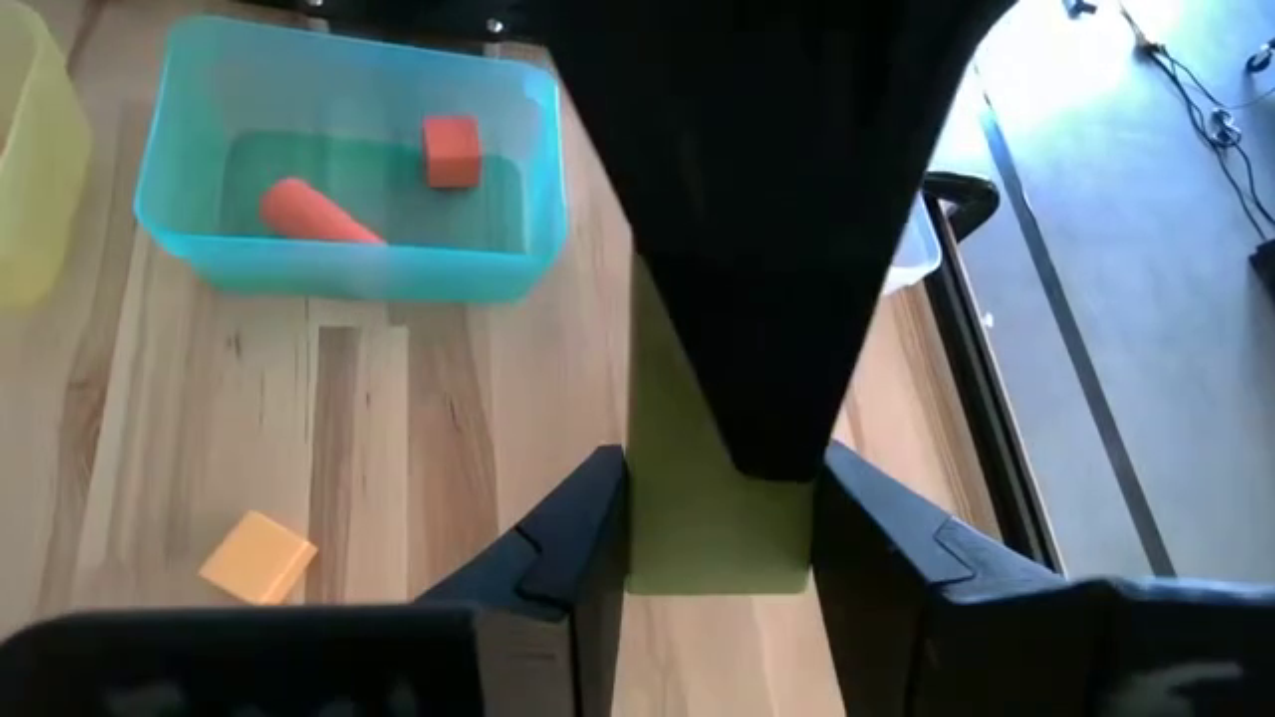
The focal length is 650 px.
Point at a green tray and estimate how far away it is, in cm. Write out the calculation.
Position in the image: (341, 190)
Edges: (338, 297), (375, 43)
Size in the image = sqrt((375 - 338)^2 + (297 - 43)^2) = 257 px
Actual size ≈ 13.7 cm
Distance = focal length * actual size / size in the image = 650 * 13.7 / 257 = 34.6 cm
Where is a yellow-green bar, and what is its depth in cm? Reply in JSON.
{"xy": [720, 506], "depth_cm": 9.7}
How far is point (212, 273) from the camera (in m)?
0.308
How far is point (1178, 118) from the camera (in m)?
2.440
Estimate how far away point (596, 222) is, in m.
0.421
